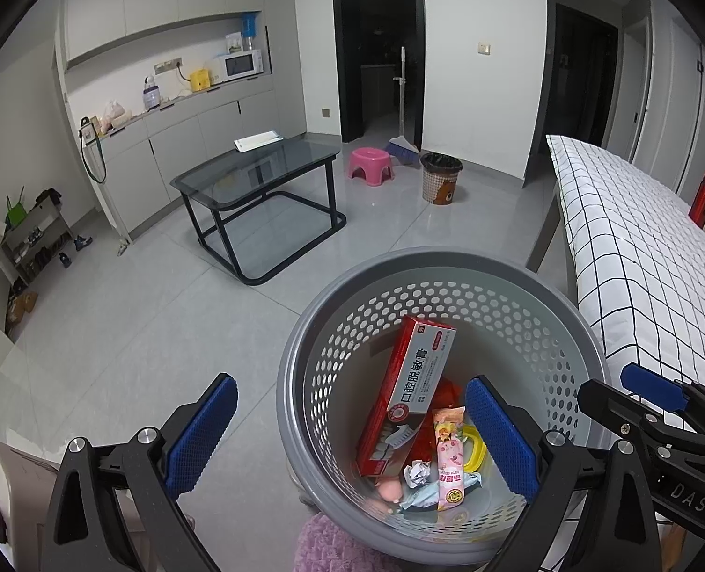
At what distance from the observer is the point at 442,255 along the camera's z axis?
271 mm

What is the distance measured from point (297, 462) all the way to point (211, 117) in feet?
7.934

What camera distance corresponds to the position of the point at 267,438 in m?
0.803

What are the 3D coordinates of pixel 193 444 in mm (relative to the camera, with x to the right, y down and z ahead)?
(-49, 49, 69)

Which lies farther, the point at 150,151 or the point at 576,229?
the point at 150,151

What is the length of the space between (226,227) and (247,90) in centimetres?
133.2

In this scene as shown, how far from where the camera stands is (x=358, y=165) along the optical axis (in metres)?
1.886

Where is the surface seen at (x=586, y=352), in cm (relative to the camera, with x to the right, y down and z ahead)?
(20.1, 5.5, 18.1)

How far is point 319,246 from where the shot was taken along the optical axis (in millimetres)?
1447

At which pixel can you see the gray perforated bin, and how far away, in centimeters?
[426, 306], 31.1 centimeters

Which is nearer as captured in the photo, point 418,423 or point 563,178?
point 418,423

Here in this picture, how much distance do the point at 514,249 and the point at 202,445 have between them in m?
1.644

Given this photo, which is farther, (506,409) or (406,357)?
(406,357)

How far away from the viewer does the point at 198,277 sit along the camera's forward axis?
4.375 ft

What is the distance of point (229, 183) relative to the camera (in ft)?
3.633

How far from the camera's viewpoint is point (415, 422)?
11.82 inches

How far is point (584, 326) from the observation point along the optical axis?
18.9 centimetres

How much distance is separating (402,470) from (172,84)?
2659 millimetres
